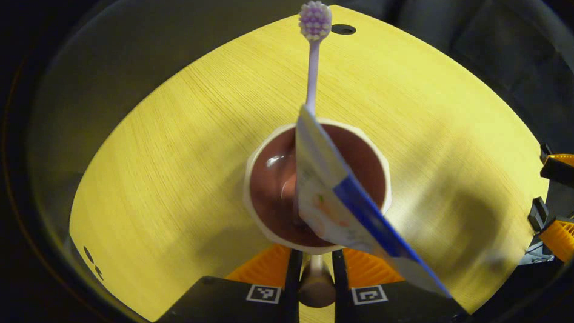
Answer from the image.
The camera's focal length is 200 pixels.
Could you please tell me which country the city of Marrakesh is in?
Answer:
Marrakesh is in Morocco.
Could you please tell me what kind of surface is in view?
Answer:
A yellow, wood-grained tabletop.
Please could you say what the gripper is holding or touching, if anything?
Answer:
The gripper's fingers are on either side of the cup's handle, and appear to be gripping it or about to.
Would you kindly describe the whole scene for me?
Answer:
A wrist or gripper camera looks down at a yellow wood-grained table with dark surroundings. In the middle is a cup with a reddish-brown inside, holding a light purple toothbrush and a white and blue tube. Black and orange gripper fingers with square markers are near the bottom, on either side of the cup's handle.
Is the point at 183,198 set back farther from the camera than the point at 322,77?
Answer:
No
